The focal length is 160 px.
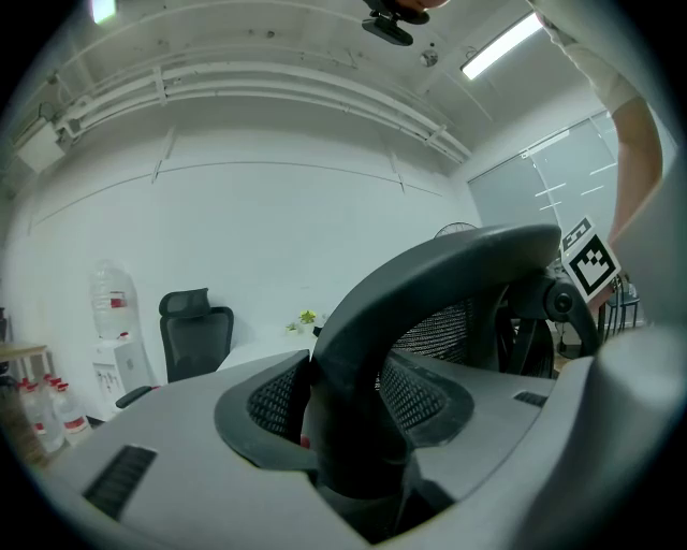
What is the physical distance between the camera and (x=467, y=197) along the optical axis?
2299 mm

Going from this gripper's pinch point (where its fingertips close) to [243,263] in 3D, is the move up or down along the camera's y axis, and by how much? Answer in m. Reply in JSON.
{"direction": "up", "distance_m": 0.119}

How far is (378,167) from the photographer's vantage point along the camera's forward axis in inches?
70.35

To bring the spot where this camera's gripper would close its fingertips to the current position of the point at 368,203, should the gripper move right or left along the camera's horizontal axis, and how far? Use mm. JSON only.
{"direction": "right", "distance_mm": 234}

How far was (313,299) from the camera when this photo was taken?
1.197 m

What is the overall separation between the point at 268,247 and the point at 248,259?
170 mm

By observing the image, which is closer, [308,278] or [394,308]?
[394,308]

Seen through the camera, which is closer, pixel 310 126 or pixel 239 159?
pixel 239 159

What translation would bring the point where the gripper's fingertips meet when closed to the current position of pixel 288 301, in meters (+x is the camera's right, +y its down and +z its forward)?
(-0.415, 0.150, 1.009)

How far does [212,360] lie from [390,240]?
1749 mm

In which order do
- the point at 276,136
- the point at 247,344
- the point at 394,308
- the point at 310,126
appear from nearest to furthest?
the point at 394,308 → the point at 247,344 → the point at 276,136 → the point at 310,126

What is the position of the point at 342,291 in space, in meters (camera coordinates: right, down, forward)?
(-0.017, 0.150, 1.299)

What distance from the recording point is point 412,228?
70.06 inches

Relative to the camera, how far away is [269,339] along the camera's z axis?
0.973 meters

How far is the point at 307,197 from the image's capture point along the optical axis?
132.4 centimetres

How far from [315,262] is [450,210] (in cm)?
239.2

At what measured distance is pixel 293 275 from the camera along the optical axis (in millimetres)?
1168

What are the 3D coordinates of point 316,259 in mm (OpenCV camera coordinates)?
(-227, -106, 1258)

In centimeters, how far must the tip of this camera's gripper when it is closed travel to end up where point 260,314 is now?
111.6

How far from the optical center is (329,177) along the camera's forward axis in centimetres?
145.7

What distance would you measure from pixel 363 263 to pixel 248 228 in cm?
97.6

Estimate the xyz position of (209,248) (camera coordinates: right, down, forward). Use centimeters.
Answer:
(-95.9, -17.3, 95.5)

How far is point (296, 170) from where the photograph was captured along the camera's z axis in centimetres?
133.5

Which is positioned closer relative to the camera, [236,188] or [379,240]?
[236,188]

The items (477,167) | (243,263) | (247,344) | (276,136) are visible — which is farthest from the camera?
(477,167)

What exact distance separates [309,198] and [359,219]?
1.617ft

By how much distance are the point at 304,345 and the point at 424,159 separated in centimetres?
327.6
